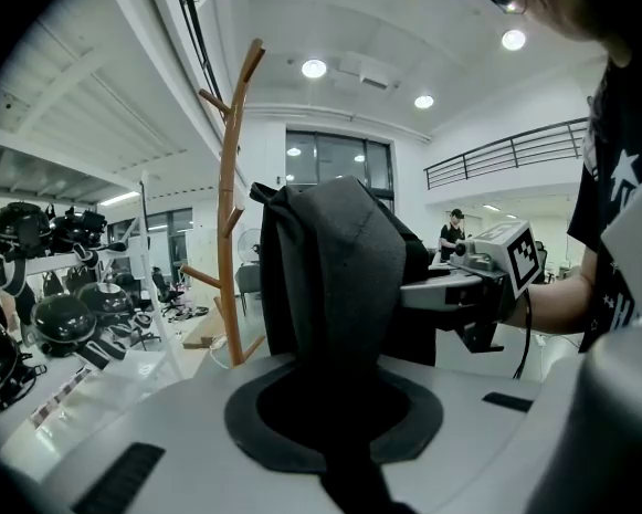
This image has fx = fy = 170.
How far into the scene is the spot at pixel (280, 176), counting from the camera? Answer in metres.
4.196 m
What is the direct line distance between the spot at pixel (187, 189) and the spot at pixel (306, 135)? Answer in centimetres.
374.0 cm
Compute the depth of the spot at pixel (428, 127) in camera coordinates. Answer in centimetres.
433.5 cm
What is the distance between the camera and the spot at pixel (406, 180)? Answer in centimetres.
500.4 cm
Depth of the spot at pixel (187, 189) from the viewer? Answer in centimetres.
351.9 cm
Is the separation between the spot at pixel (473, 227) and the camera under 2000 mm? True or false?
false
